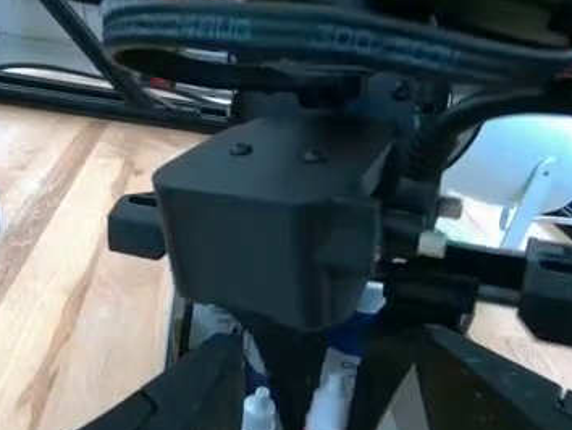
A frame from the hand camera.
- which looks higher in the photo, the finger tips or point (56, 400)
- the finger tips
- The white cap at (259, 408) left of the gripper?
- yes
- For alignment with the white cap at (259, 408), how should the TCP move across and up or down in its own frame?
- left: 2.1 cm, then down: 8.3 cm
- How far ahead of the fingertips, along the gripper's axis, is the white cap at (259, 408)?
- about 8.9 cm
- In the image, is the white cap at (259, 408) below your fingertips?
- yes
